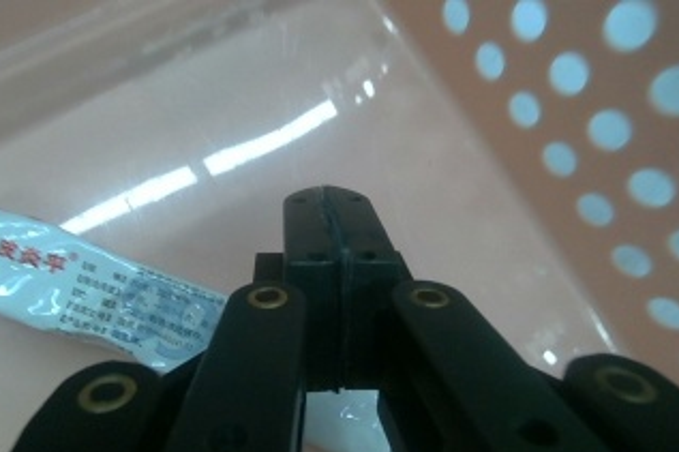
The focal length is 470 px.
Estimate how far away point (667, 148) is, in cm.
9.2
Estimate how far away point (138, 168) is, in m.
0.124
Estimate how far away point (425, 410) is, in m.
0.070
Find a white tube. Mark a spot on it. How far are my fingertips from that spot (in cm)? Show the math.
Where the fingertips would meet: pixel (318, 237), depth ≈ 10.8 cm
White tube: pixel (58, 277), depth ≈ 10.1 cm
Forward = object depth - fingertip depth = 10.1 - 10.8 = -0.7 cm
Right of the fingertips ≈ -5.7 cm
Down from the fingertips ≈ 0.9 cm
Straight-line distance = √(forward² + right² + down²) = √((-0.7)² + (-5.7)² + 0.9²) = 5.8 cm
